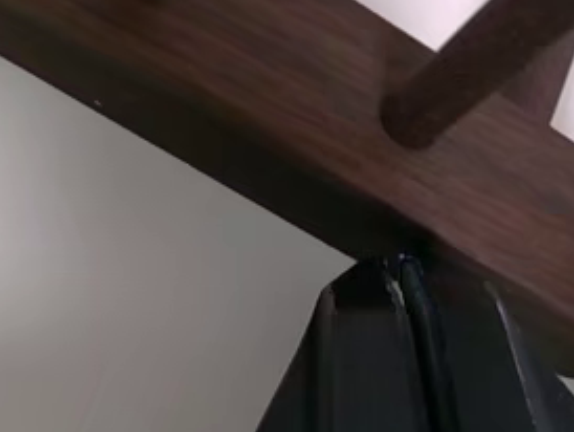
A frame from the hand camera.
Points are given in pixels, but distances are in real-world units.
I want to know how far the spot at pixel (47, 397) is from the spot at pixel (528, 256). 6.1 cm
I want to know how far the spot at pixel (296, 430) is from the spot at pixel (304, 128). 3.8 cm
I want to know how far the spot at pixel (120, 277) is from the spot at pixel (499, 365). 5.3 cm
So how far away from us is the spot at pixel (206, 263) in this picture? 11.0 cm
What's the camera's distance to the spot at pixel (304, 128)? 9.5 cm
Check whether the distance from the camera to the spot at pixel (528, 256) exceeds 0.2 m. no
